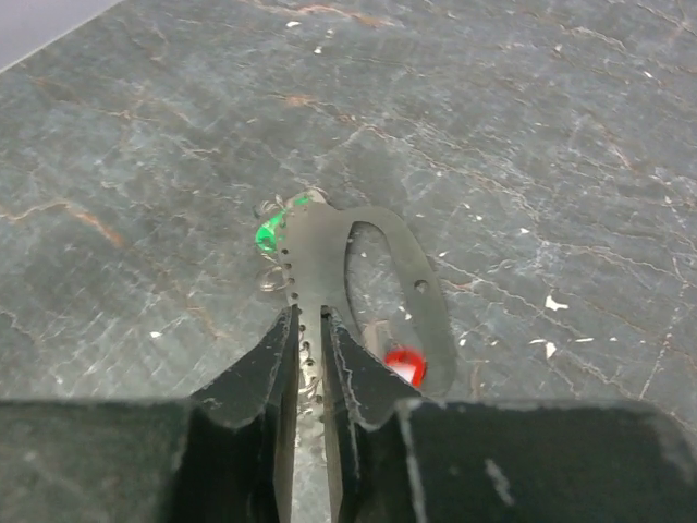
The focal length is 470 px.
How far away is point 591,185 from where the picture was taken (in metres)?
0.28

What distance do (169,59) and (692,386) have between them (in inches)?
17.16

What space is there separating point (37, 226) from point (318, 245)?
221 millimetres

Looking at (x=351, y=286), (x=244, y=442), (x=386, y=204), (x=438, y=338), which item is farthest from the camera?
(x=386, y=204)

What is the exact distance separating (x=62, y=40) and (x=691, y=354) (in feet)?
1.87

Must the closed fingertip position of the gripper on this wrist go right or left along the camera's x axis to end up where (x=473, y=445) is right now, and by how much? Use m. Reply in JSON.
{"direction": "right", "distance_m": 0.021}

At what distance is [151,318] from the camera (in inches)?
11.18

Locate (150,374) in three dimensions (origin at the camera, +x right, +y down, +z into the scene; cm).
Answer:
(-11.5, 6.6, 26.7)

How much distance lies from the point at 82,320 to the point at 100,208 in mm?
90

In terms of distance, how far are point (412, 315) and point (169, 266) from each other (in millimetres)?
160

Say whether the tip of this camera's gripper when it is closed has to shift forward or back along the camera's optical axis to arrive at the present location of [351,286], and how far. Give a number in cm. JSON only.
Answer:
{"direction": "forward", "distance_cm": 12.6}

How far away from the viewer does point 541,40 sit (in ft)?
1.14

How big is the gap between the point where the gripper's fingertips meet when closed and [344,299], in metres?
0.12

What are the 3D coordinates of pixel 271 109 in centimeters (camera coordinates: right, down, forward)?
(-5.9, -11.6, 35.6)

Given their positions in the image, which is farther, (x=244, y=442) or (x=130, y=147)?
(x=130, y=147)

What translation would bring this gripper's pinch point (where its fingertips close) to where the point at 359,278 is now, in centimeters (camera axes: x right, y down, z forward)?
(1.9, -0.7, 12.7)

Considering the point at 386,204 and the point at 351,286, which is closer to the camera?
the point at 351,286

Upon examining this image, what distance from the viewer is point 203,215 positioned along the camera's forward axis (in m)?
0.32

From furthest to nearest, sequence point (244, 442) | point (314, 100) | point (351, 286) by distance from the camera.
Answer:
point (314, 100)
point (351, 286)
point (244, 442)

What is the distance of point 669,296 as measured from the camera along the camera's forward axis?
0.809 feet

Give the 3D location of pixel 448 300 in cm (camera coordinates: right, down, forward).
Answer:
(5.4, 2.1, 26.2)

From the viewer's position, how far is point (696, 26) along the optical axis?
12.99 inches

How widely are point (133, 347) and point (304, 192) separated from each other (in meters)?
0.14

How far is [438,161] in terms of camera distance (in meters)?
0.31

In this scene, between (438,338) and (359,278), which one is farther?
(359,278)

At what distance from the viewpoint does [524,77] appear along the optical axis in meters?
0.33

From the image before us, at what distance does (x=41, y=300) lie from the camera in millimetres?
303
